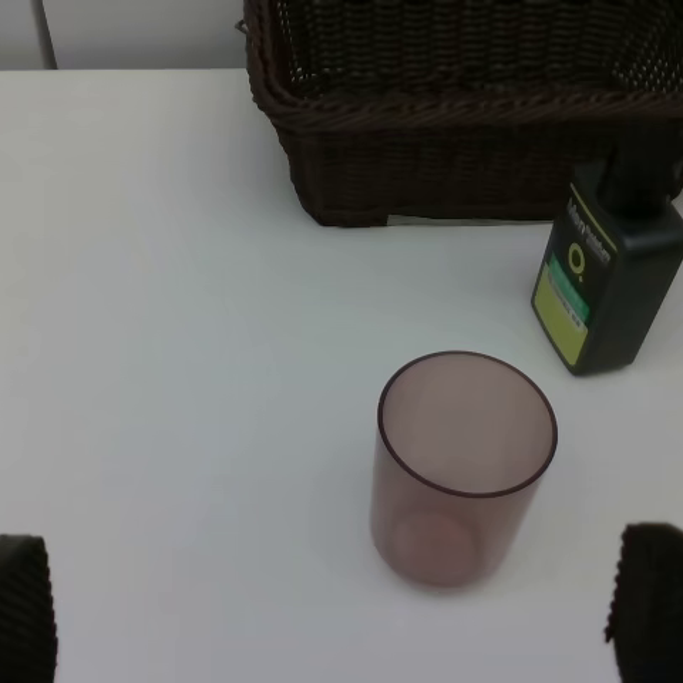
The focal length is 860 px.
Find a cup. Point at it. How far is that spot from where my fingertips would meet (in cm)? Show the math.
Where the fingertips would meet: at (333, 557), depth ≈ 12.4 cm
Cup: at (467, 427), depth ≈ 37.9 cm
Ahead = object depth − fingertip depth = 37.9 − 12.4 = 25.5 cm
Right of the fingertips ≈ 6.6 cm
Down from the fingertips ≈ 0.5 cm
Distance = √(ahead² + right² + down²) = √(25.5² + 6.6² + 0.5²) = 26.3 cm
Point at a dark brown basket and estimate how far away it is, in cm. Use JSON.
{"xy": [410, 107], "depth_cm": 45.2}
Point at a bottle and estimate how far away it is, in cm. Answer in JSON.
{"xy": [619, 241], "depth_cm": 39.1}
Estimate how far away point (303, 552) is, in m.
0.390
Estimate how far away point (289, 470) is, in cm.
41.9
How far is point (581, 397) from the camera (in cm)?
45.6
